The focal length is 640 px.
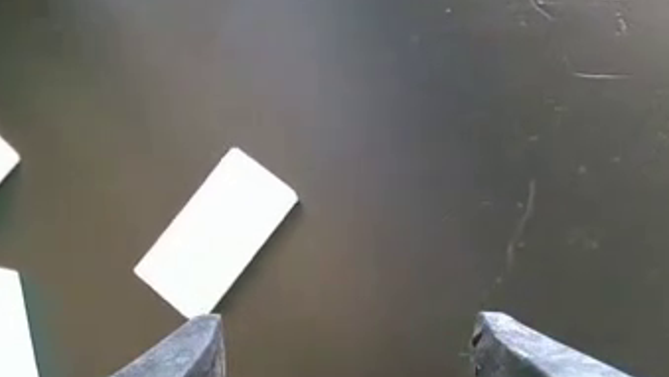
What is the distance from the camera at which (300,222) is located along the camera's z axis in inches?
9.89

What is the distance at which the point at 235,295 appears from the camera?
0.246m

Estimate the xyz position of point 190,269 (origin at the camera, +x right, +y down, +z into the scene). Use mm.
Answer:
(-57, 32, 249)

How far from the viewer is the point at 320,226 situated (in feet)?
0.821

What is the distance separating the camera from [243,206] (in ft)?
0.834

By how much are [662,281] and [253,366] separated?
15.3 cm

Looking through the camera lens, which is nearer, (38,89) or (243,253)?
(243,253)

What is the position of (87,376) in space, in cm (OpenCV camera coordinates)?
(-9.7, 7.4, 24.2)

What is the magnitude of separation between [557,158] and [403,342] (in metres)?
0.091

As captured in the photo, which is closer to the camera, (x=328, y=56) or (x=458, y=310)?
(x=458, y=310)

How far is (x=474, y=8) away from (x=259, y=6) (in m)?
0.089

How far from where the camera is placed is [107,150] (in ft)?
0.872

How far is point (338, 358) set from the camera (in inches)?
9.32

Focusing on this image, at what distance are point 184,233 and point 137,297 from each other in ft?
0.103

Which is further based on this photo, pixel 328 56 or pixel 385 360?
pixel 328 56

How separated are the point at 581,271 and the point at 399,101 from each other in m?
0.094

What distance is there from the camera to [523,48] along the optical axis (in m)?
0.263

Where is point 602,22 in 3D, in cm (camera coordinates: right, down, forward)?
(10.5, -6.5, 26.3)

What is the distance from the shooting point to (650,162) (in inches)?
9.74

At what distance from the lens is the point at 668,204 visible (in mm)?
243

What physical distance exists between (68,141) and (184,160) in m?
0.053
